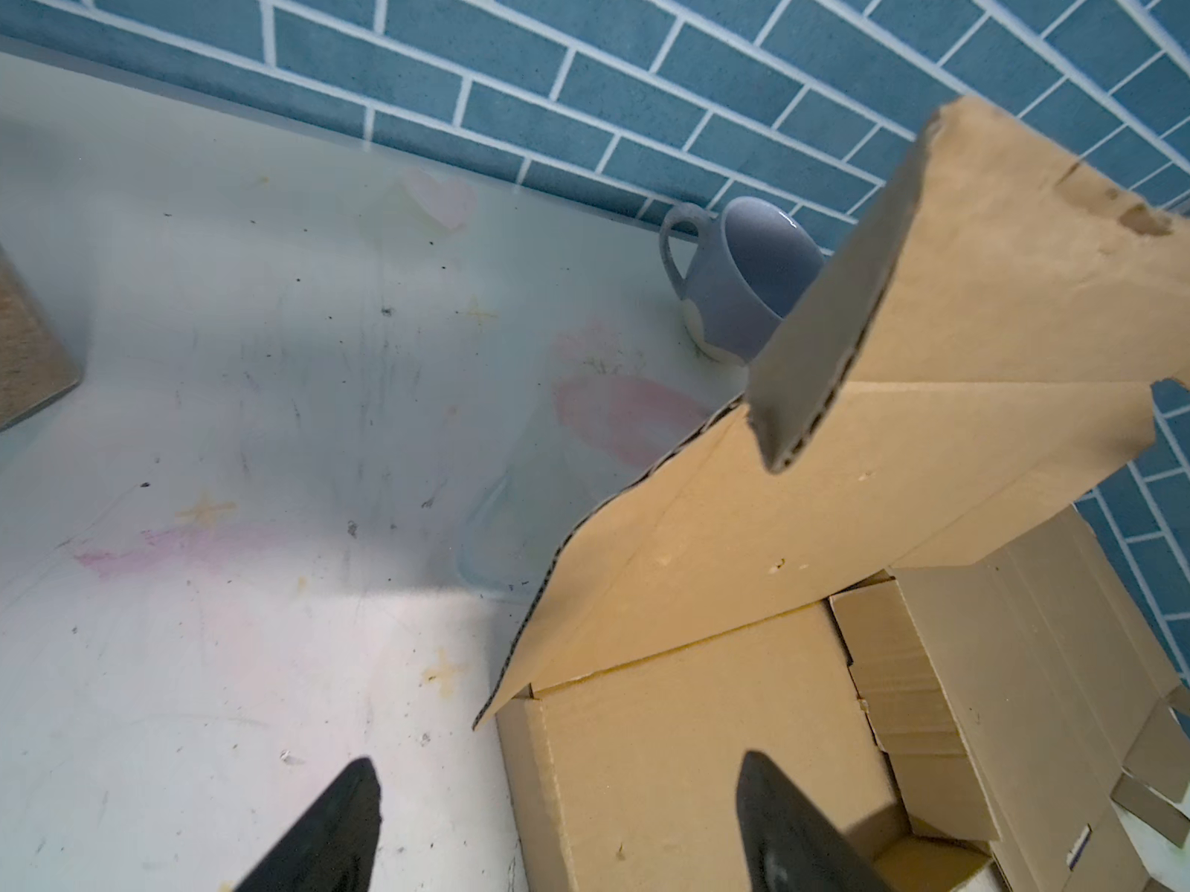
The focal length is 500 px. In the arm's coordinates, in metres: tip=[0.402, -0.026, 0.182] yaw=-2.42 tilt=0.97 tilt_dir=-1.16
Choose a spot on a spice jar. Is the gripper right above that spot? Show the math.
Spice jar: pixel (1, 366)
Going straight down, the gripper lands at: (397, 754)
Error right in the image ≈ -0.173 m
Error up in the image ≈ 0.131 m
Image right, in the arm's axes = (cos(yaw), sin(yaw)) = (cos(-2.42), sin(-2.42)) = (-0.751, -0.661)
Image up, in the arm's axes = (-sin(yaw), cos(yaw)) = (0.661, -0.751)
Move = error right × image right + error up × image up = -0.173 × (-0.751, -0.661) + 0.131 × (0.661, -0.751) = (0.217, 0.016) m
Goal = tip + move = (0.402, -0.026) + (0.217, 0.016) = (0.619, -0.010) m
Distance to move = √(0.217² + 0.016²) = 0.218 m
Lined up (within 0.02 m)? 0.218 ≥ 0.02, so no
